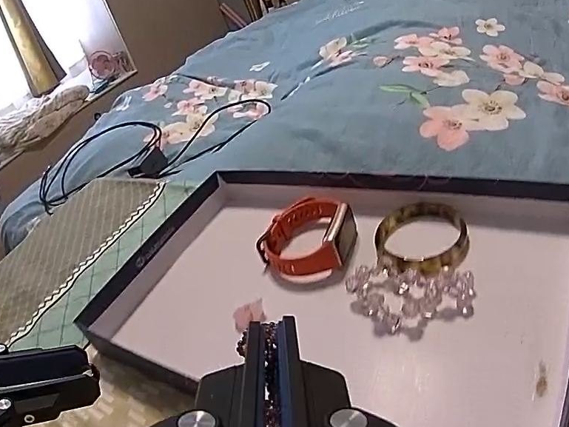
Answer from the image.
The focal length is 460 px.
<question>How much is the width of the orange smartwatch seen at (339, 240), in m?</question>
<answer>0.070 meters.</answer>
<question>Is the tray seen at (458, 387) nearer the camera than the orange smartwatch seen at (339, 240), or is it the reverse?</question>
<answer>The tray.</answer>
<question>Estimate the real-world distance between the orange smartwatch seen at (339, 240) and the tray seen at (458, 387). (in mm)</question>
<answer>124 millimeters.</answer>
